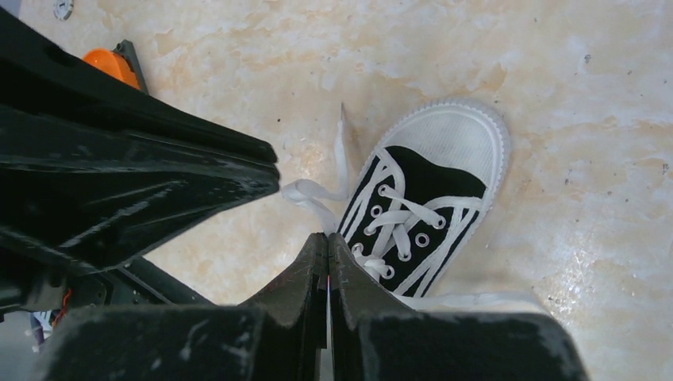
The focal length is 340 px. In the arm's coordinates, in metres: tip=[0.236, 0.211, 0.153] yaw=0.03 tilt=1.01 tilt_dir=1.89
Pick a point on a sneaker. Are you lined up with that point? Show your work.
Sneaker: at (436, 166)
Spot straight below the gripper: (379, 233)
Error right in the image ≈ 0.033 m
Error up in the image ≈ 0.044 m
Image right, in the arm's axes = (cos(yaw), sin(yaw)) = (cos(0.03), sin(0.03)) = (1.000, 0.030)
Image up, in the arm's axes = (-sin(yaw), cos(yaw)) = (-0.030, 1.000)
Move = error right * image right + error up * image up = 0.033 * (1.000, 0.030) + 0.044 * (-0.030, 1.000) = (0.032, 0.045) m
Goal = tip + move = (0.236, 0.211) + (0.032, 0.045) = (0.268, 0.256) m
Length of the move = sqrt(0.032^2 + 0.045^2) = 0.055 m
Lined up (within 0.02 m)? 0.055 >= 0.02, so no
